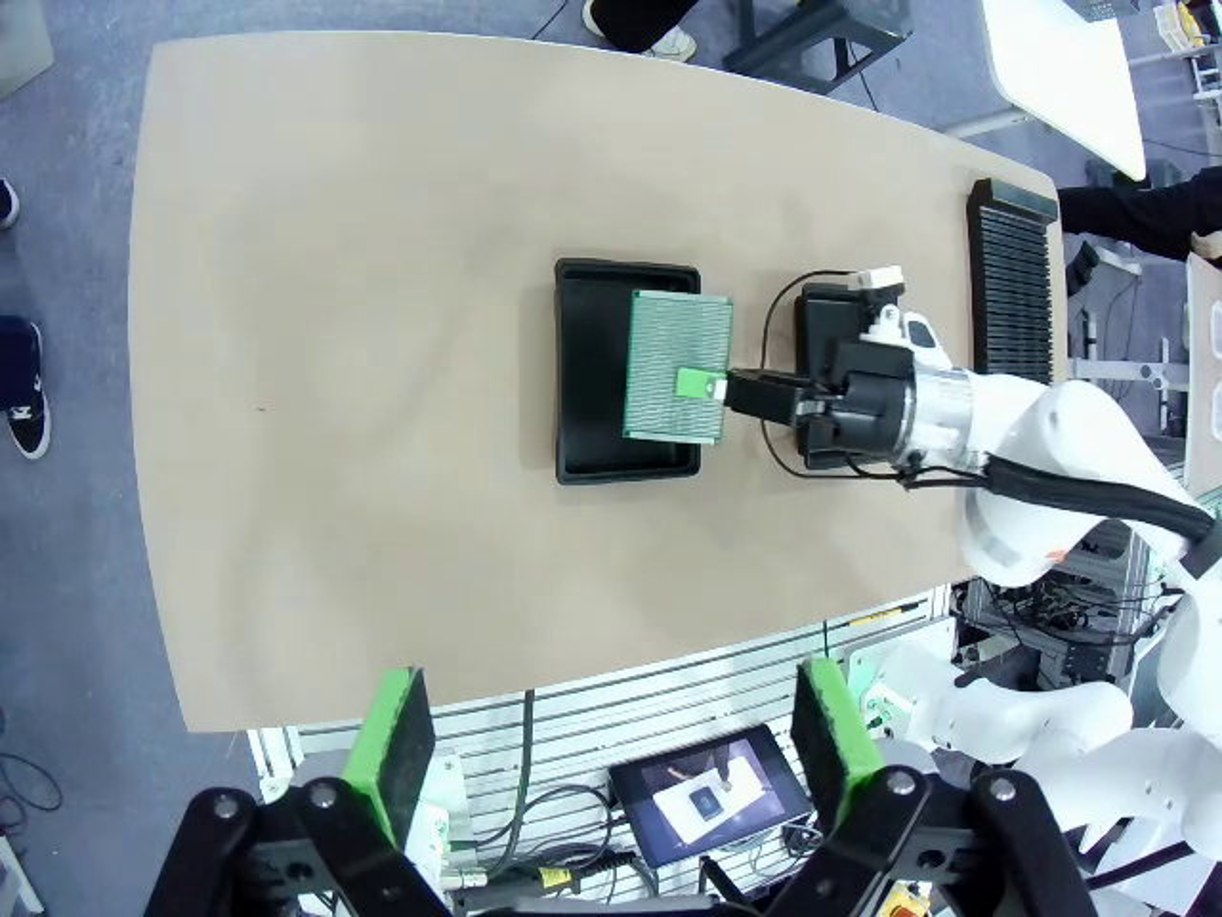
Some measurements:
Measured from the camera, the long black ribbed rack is 796 mm away.
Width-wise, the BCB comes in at 82 mm.
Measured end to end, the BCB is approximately 121 mm.
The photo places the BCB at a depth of 543 mm.
